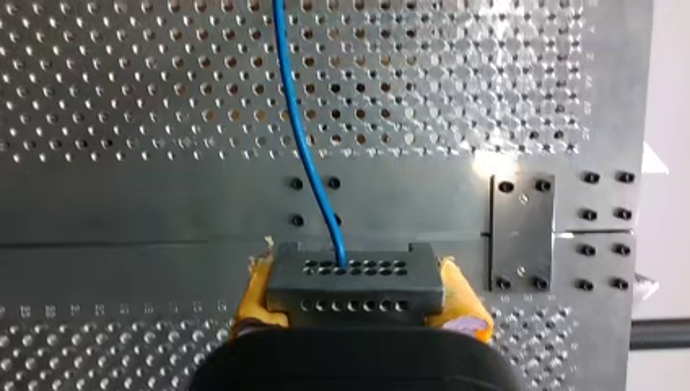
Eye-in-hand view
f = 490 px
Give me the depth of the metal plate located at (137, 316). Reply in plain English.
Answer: I'd estimate 40.9 cm.
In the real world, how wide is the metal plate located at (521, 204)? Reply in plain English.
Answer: The metal plate located at (521, 204): about 4.9 cm.
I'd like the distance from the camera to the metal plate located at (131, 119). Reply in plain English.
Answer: It's roughly 38.6 cm from the lens.
